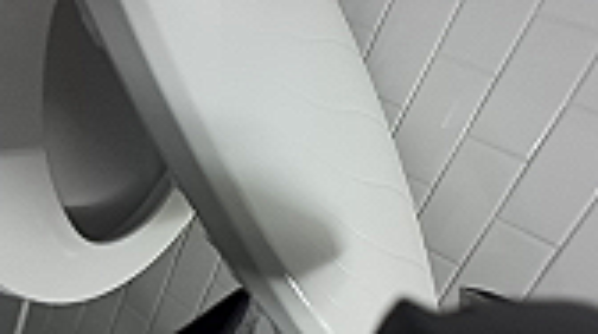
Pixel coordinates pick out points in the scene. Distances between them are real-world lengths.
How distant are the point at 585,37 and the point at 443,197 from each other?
0.23 meters

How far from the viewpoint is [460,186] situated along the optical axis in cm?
40.8

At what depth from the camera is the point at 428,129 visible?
418 millimetres

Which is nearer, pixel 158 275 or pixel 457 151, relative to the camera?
pixel 457 151

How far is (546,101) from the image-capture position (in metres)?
0.37

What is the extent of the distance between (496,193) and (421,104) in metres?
0.14

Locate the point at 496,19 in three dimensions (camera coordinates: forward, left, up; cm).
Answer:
(38.3, -24.4, 19.0)

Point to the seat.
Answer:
[55, 261]

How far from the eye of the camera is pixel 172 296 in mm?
552

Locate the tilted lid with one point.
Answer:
(290, 133)

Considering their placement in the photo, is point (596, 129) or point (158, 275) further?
point (158, 275)

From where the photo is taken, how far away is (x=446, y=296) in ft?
1.39

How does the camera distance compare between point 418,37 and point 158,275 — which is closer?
point 418,37

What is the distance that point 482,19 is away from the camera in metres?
0.39

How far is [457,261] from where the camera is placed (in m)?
0.41

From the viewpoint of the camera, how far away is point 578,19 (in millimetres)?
357

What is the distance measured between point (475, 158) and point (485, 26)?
0.16 metres

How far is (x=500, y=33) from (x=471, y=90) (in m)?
0.07

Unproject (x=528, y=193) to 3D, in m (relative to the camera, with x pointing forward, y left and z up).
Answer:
(0.384, -0.283, -0.021)
